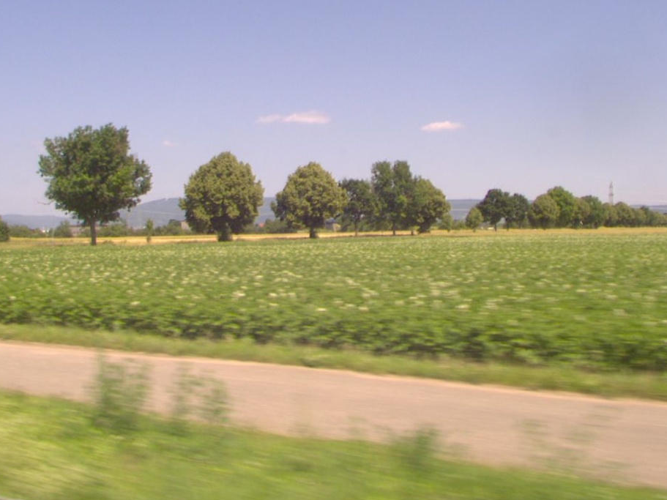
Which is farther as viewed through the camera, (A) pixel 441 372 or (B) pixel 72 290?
(B) pixel 72 290

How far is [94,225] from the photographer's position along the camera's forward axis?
74462mm

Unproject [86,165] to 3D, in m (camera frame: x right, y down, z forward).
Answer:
(-24.90, -8.10, 70.56)

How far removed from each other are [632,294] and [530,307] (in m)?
3.12

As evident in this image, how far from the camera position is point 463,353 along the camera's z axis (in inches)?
413

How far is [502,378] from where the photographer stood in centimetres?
832

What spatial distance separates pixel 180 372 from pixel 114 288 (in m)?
7.33

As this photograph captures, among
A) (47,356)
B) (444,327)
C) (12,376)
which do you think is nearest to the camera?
(12,376)

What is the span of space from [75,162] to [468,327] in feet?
217

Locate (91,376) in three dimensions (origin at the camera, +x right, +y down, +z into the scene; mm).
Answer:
(-2931, 1474, 8545)

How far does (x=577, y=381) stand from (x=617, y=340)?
5.63 ft

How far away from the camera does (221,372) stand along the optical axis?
8.95 m

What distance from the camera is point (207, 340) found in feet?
37.0

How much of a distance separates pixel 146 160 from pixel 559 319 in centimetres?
7038

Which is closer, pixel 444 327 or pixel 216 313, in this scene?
pixel 444 327

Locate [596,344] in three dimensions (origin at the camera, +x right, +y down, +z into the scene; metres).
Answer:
(3.44, 1.19, 9.73)

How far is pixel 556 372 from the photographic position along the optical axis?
8.19m

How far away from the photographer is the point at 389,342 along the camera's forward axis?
10.5m

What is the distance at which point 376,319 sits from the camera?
431 inches

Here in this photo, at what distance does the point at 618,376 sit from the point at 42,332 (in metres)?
8.85

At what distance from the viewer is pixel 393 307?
498 inches

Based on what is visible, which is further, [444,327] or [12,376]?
[444,327]

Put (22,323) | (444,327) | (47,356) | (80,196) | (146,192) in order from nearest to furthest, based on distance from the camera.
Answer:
1. (47,356)
2. (444,327)
3. (22,323)
4. (80,196)
5. (146,192)
